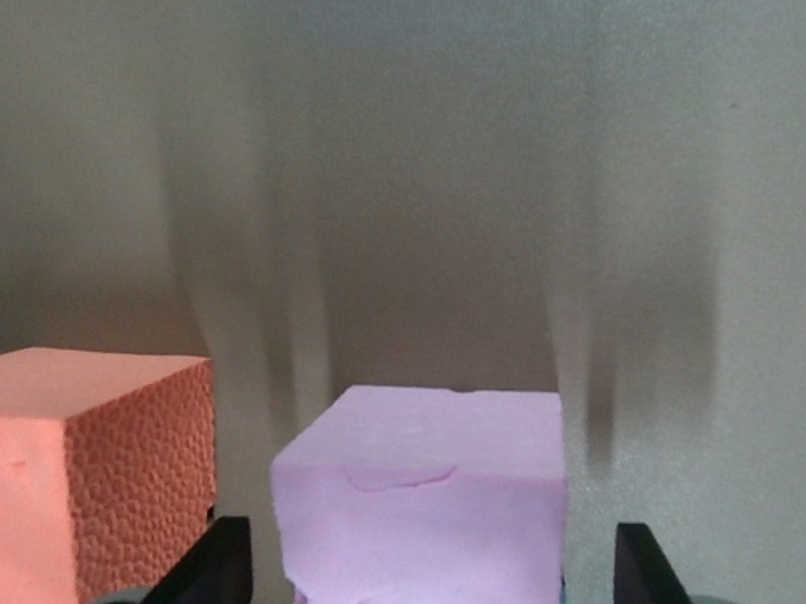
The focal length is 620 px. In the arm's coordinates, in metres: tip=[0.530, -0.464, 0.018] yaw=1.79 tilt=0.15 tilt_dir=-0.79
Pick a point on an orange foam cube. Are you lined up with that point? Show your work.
Orange foam cube: at (81, 482)
Going straight down, the gripper lands at: (434, 555)
Offset right in the image ≈ -0.075 m
Offset up in the image ≈ 0.030 m
Image right, in the arm's axes = (cos(yaw), sin(yaw)) = (cos(1.79), sin(1.79)) = (-0.217, 0.976)
Image up, in the arm's axes = (-sin(yaw), cos(yaw)) = (-0.976, -0.217)
Move = offset right × image right + offset up × image up = -0.075 × (-0.217, 0.976) + 0.030 × (-0.976, -0.217) = (-0.013, -0.080) m
Target = tip + move = (0.530, -0.464) + (-0.013, -0.080) = (0.517, -0.544) m
Distance to move = √((-0.013)² + (-0.080)²) = 0.081 m
Lined up (within 0.02 m)? 0.081 ≥ 0.02, so no
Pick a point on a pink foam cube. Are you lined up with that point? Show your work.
Pink foam cube: at (426, 558)
Going straight down, the gripper lands at: (434, 555)
Offset right in the image ≈ 0.006 m
Offset up in the image ≈ 0.020 m
Image right, in the arm's axes = (cos(yaw), sin(yaw)) = (cos(1.79), sin(1.79)) = (-0.217, 0.976)
Image up, in the arm's axes = (-sin(yaw), cos(yaw)) = (-0.976, -0.217)
Move = offset right × image right + offset up × image up = 0.006 × (-0.217, 0.976) + 0.020 × (-0.976, -0.217) = (-0.021, 0.002) m
Target = tip + move = (0.530, -0.464) + (-0.021, 0.002) = (0.509, -0.462) m
Distance to move = √((-0.021)² + 0.002²) = 0.021 m
Lined up (within 0.02 m)? 0.021 ≥ 0.02, so no
